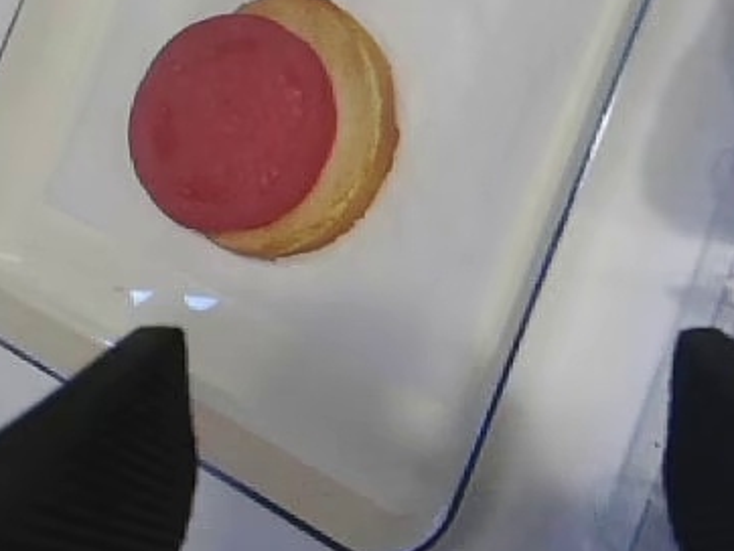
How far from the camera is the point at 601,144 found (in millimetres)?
319

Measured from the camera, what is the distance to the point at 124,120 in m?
0.409

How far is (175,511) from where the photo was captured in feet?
0.390

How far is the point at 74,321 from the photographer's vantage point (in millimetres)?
410

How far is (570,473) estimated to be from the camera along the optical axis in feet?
1.030

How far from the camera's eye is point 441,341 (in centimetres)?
33.6

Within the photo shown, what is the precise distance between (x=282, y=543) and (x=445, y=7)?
0.197 metres

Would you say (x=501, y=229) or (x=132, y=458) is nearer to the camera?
(x=132, y=458)

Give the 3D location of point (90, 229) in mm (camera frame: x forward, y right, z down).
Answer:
(411, -112, -19)

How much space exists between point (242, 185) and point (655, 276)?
0.144m

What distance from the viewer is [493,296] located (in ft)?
1.079

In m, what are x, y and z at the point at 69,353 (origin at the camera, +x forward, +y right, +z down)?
(0.392, -0.112, 0.029)

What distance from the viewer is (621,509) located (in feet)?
1.003

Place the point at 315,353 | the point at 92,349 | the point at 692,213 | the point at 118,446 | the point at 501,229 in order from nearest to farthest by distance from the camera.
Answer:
the point at 118,446, the point at 692,213, the point at 501,229, the point at 315,353, the point at 92,349

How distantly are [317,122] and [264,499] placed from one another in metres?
0.127

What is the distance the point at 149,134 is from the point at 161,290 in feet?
0.207

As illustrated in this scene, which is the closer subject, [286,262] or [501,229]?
[501,229]

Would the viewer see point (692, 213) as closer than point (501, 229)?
Yes

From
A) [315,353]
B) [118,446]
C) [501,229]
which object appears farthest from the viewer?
[315,353]

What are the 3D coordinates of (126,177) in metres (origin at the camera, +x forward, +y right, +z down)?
(0.405, -0.096, -0.040)

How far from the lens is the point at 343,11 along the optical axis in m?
0.357

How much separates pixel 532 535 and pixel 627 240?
98mm

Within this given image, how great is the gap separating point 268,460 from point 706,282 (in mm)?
161
